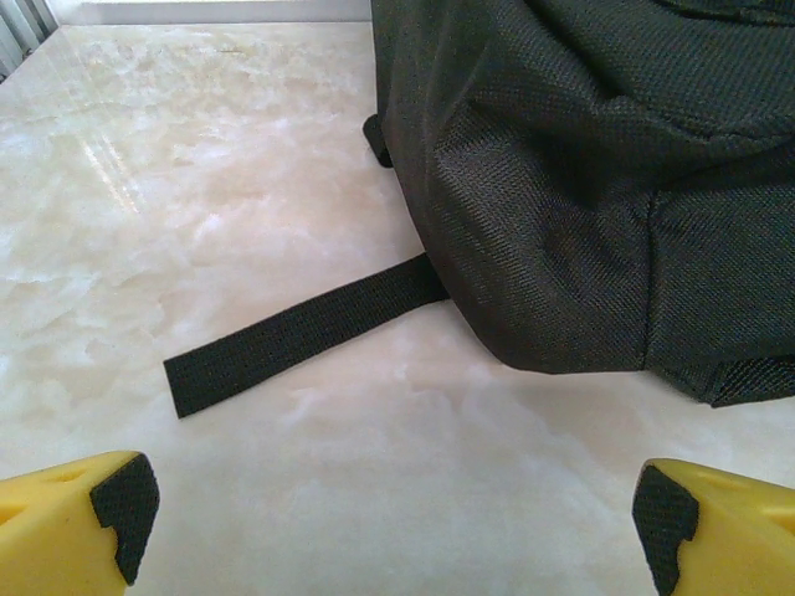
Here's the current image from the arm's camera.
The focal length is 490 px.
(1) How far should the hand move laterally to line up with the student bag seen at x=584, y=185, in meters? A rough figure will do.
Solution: Right 0.05 meters.
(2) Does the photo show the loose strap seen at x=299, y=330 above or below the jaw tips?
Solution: Above.
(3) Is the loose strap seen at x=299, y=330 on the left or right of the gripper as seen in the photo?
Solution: Left.
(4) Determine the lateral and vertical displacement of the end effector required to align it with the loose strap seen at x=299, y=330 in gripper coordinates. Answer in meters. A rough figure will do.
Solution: Left 0.04 meters; down 0.02 meters.
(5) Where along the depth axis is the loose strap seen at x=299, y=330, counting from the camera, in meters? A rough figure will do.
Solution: Approximately 0.19 meters.
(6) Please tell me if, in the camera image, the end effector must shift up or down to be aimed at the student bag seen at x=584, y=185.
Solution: Up.
